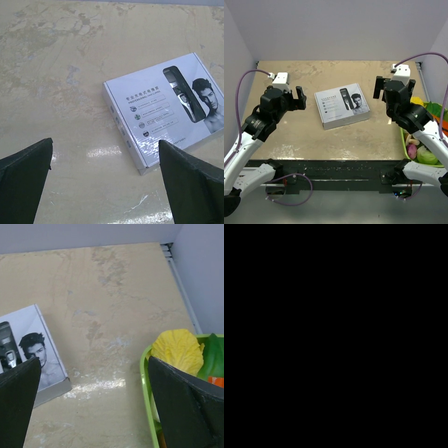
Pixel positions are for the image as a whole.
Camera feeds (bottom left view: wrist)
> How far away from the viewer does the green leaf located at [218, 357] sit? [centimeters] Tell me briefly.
The green leaf located at [218, 357] lies at roughly 37.1 centimeters from the camera.
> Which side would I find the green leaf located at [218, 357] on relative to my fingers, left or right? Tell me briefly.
Relative to the end effector, the green leaf located at [218, 357] falls on the right.
